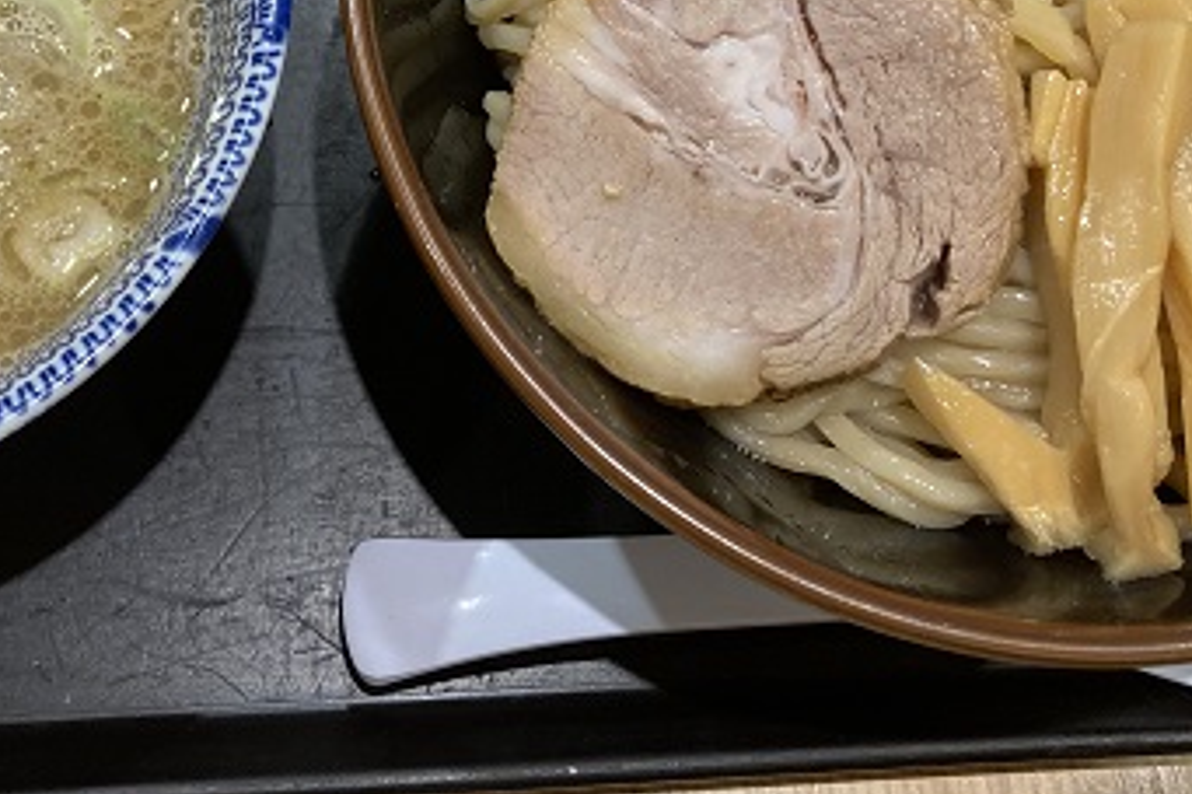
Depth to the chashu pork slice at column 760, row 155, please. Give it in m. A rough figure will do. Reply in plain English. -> The chashu pork slice at column 760, row 155 appears at a camera distance of 0.38 metres.
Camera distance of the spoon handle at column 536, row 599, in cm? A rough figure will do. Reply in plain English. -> The spoon handle at column 536, row 599 has a depth from the camera of 39 centimetres.
